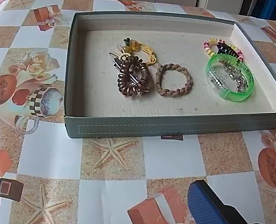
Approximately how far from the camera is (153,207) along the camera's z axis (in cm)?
19.0

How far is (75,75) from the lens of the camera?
0.274 m

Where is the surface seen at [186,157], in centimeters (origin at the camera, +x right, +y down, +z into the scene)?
(5.1, 4.5, 22.7)

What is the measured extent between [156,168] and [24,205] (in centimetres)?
12.8

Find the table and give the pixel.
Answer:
(112, 169)

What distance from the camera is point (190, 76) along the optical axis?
294 millimetres

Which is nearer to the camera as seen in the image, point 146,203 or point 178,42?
point 146,203

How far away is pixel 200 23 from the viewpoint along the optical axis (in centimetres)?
35.1

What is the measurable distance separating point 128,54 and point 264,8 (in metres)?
1.534

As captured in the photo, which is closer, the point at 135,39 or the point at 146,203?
the point at 146,203

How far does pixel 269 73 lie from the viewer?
0.283 m

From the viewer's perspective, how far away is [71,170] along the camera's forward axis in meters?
0.200

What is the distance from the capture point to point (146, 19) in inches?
13.62

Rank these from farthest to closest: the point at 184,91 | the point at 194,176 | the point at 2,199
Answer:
the point at 184,91 → the point at 194,176 → the point at 2,199

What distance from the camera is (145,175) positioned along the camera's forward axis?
20.9 centimetres

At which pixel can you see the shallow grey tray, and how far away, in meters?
[179, 125], 0.227 meters

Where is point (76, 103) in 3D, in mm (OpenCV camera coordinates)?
(-68, -9, 248)

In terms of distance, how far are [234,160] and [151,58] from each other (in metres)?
0.172

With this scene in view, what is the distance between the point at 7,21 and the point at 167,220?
15.70 inches
